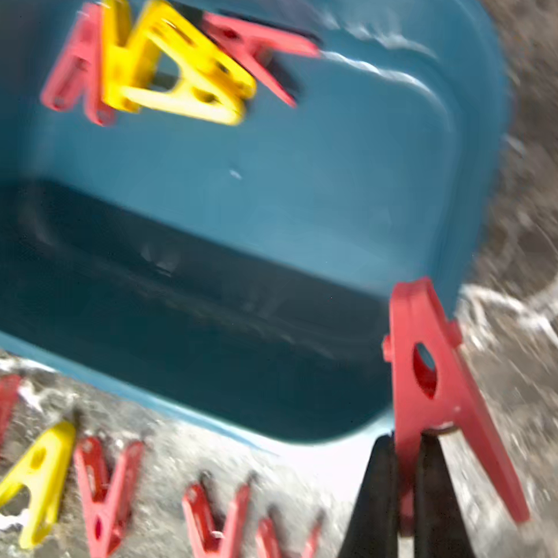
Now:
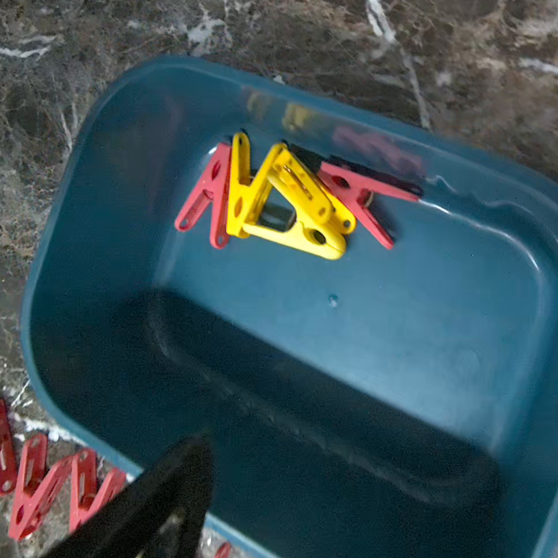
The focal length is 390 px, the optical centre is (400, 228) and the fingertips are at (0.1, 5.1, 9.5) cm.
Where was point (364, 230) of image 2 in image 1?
[266, 92]
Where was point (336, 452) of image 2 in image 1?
[245, 324]
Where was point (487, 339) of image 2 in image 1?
[398, 194]
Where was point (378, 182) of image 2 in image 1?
[272, 30]
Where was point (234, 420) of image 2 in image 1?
[132, 304]
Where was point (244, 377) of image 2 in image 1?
[141, 264]
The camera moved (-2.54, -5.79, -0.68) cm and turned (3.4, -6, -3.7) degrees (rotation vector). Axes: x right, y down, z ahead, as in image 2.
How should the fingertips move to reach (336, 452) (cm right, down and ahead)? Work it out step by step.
Match in image 1: (245, 324)
Lens distortion: small, but non-square pixels can throw off triangulation
Depth by eye ≈ 20.6 cm
Right of the camera ≈ -3.4 cm
Down from the camera ≈ 11.0 cm
From the fingertips = (right, down, depth) − fingertips = (-3.4, 11.0, 20.6) − (0.1, 5.1, 9.5) = (-3.5, 5.9, 11.1) cm
Is that point where the fingertips would close? no
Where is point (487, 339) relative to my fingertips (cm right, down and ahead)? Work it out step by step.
Match in image 1: (398, 194)
Lens distortion: small, but non-square pixels can throw off triangulation
Depth by eye ≈ 19.9 cm
Right of the camera ≈ 4.5 cm
Down from the camera ≈ 5.3 cm
From the fingertips = (right, down, depth) − fingertips = (4.5, 5.3, 19.9) − (0.1, 5.1, 9.5) = (4.4, 0.2, 10.4) cm
Is that point where the fingertips would close? no
